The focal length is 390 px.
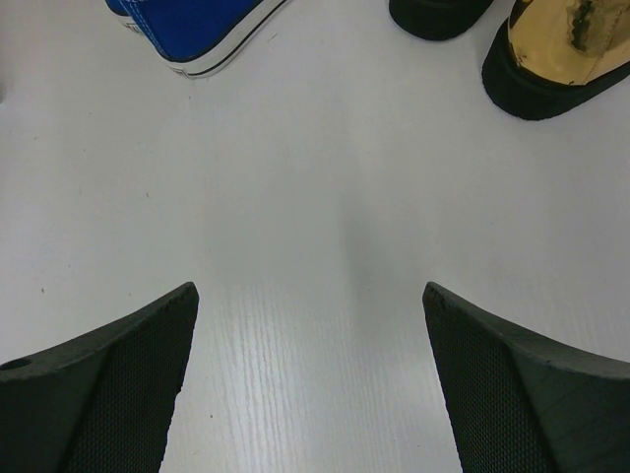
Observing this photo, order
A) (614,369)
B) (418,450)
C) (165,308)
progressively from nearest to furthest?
(614,369)
(165,308)
(418,450)

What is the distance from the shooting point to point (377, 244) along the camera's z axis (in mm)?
269

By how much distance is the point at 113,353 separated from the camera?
87 millimetres

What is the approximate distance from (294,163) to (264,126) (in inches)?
1.57

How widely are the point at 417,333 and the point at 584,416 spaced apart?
200mm

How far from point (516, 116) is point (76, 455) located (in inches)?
11.58

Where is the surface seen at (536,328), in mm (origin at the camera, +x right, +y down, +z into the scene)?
(142, 57, 242)

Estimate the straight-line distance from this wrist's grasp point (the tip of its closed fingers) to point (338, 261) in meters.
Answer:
0.12

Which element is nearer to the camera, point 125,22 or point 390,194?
point 390,194

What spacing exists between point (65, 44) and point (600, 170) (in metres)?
0.45

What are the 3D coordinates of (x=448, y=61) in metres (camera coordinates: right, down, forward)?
(0.099, -0.129, 0.279)

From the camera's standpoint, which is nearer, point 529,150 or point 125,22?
point 529,150

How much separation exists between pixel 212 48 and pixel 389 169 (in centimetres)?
16.4

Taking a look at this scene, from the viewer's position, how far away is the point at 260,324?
10.88 inches

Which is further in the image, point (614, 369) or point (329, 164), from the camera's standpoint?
point (329, 164)

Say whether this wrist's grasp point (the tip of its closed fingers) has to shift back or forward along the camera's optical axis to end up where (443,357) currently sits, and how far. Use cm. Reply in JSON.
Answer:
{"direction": "back", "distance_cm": 2.4}

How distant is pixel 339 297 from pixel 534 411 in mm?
197

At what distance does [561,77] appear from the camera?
0.22 metres

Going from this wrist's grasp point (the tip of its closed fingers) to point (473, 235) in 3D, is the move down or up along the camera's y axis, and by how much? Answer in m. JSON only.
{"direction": "up", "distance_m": 0.023}

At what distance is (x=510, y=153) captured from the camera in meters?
0.26

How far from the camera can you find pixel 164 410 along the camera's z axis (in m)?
0.12

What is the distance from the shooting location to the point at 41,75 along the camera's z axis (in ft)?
1.15

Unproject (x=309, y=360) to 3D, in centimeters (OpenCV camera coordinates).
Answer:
(-0.2, 8.4, 26.6)

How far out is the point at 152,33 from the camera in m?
0.27

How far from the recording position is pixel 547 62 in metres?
0.22

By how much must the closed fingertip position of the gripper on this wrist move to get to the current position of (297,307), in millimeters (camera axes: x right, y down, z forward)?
(-9, 29, 124)

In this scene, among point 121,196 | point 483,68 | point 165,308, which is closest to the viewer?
point 165,308
